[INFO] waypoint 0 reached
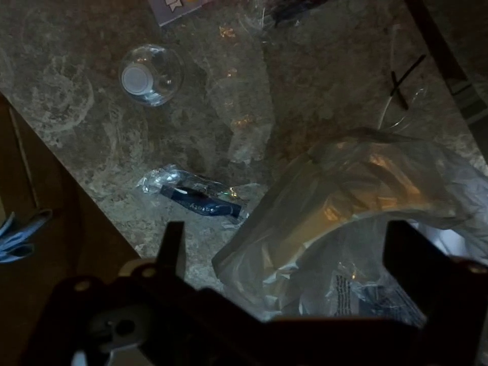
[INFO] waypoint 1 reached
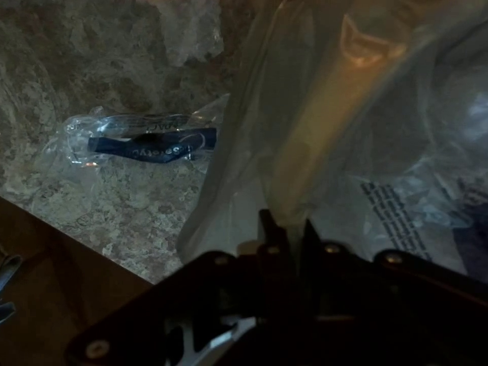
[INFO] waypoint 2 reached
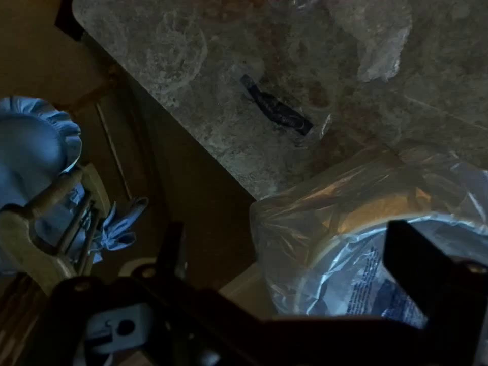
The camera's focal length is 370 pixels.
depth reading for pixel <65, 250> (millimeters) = 666
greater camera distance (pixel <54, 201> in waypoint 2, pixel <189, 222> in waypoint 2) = pixel <189, 222> in waypoint 2
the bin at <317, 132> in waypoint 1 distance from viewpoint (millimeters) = 140
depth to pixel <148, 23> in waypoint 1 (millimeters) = 353
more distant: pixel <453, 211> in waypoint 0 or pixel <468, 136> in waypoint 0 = pixel <468, 136> in waypoint 0
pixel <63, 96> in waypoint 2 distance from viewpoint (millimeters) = 1155
